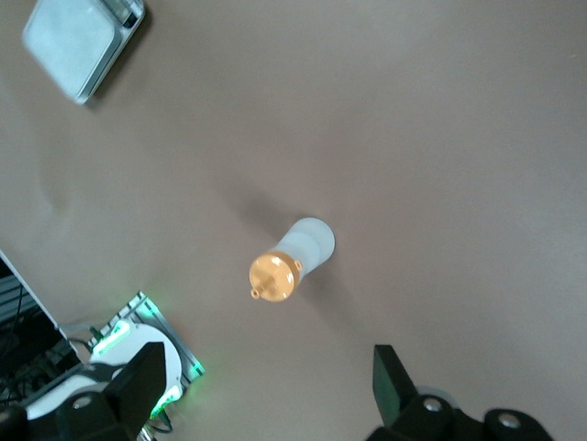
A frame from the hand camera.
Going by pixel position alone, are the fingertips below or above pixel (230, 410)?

above

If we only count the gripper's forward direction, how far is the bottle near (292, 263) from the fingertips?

22.5 cm

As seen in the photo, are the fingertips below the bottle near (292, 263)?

yes

